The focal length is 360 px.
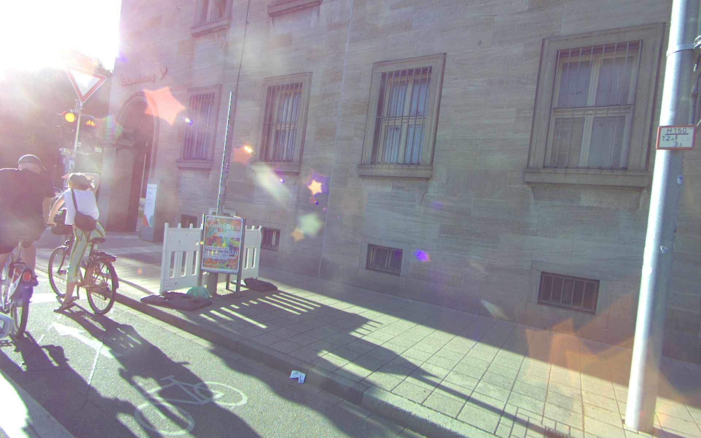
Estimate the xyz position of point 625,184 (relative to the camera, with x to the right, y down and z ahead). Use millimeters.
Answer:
(4128, -652, 5438)

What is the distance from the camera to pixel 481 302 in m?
6.49

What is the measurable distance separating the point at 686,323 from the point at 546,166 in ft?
9.65

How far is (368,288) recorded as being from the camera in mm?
7688

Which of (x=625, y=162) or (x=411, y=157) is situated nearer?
(x=625, y=162)

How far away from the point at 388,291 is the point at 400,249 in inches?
34.8

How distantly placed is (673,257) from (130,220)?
16.3 m

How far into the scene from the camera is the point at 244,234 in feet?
19.0

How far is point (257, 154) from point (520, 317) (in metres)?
7.23

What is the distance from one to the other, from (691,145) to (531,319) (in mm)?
3732

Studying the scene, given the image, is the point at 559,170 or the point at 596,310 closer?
the point at 596,310

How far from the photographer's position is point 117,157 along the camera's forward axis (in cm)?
1362

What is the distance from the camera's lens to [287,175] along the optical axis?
907cm

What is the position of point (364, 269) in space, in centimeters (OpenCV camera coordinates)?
(27, 85, 779)

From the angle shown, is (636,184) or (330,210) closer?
(636,184)

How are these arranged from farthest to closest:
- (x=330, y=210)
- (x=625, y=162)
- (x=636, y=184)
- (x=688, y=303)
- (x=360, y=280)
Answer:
(x=330, y=210), (x=360, y=280), (x=625, y=162), (x=636, y=184), (x=688, y=303)

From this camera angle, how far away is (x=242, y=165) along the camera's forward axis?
32.5ft

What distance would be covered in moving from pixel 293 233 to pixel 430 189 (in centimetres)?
357

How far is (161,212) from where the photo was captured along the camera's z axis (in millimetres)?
11631

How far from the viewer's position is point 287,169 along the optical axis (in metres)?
8.95

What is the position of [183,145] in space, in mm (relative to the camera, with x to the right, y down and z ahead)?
(-5310, -2523, 11330)

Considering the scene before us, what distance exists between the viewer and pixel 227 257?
579 cm

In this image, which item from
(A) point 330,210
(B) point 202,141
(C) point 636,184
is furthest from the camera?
(B) point 202,141
